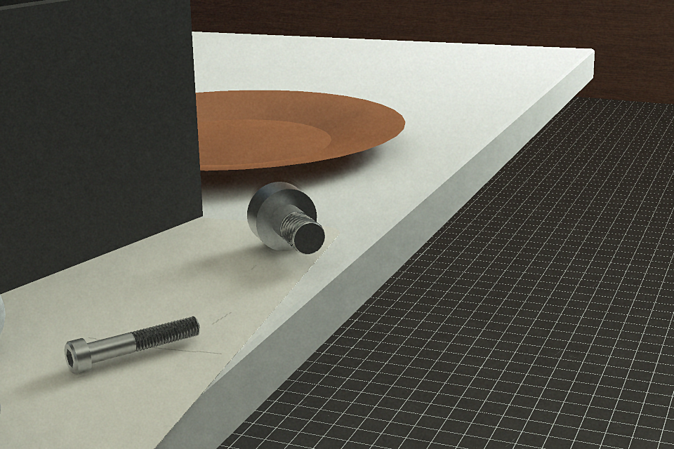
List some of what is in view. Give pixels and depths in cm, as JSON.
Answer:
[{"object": "bolt", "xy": [285, 219], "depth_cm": 51.4}]

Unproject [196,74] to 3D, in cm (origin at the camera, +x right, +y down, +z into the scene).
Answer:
(-12.2, -13.0, 97.8)

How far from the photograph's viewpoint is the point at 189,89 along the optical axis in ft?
1.853

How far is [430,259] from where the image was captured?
2.330 m

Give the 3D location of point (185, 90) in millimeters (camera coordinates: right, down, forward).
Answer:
(-76, -67, 563)

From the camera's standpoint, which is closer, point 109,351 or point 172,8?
point 109,351

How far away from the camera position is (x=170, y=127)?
21.96 inches

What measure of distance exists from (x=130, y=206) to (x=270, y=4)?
387.4cm

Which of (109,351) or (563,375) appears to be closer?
(109,351)

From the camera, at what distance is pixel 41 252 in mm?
503

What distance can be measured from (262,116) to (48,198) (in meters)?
0.305

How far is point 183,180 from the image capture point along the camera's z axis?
572 millimetres

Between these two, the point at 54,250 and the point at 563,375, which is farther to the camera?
the point at 563,375

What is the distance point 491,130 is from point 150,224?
0.290m

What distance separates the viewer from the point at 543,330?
1971 millimetres

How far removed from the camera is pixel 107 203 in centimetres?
53.1

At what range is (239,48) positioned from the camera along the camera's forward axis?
1111 millimetres

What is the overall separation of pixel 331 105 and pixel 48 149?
0.320 m
